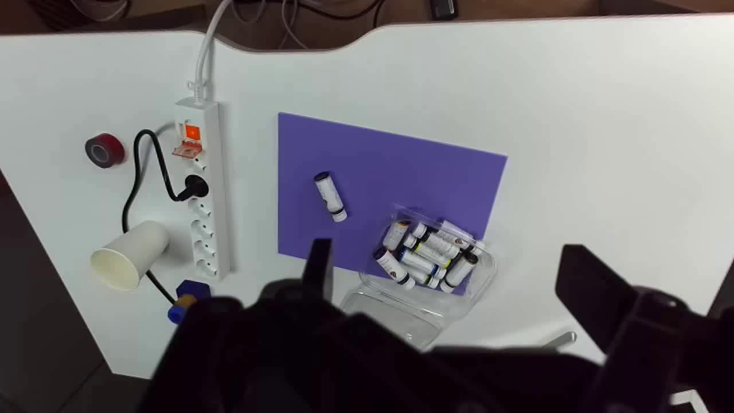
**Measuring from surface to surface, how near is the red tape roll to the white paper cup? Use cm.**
12.0

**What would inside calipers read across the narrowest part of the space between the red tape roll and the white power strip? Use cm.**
13.2

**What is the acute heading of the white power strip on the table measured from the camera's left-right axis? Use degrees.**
84

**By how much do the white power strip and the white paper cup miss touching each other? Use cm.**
7.0

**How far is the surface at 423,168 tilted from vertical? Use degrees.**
88

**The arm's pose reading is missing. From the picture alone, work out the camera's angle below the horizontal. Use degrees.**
56

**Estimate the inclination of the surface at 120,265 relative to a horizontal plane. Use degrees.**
7

